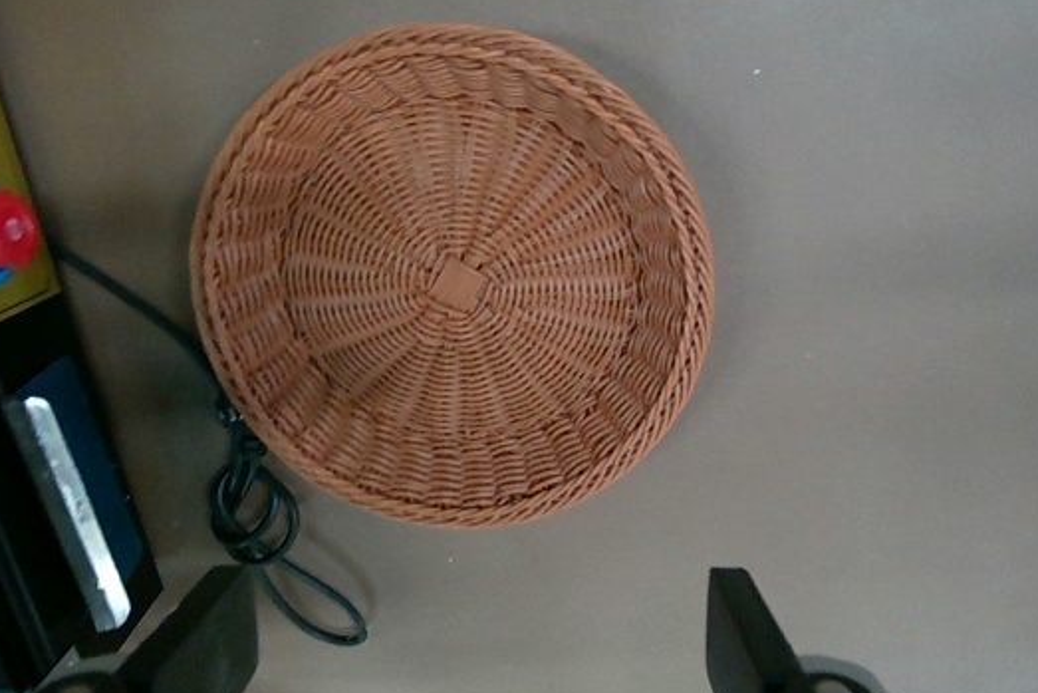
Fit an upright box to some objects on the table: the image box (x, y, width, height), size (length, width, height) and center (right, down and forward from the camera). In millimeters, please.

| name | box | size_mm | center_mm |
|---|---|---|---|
| round wicker basket | [193, 26, 520, 500] | [281, 280, 58] | [-39, -35, 456] |

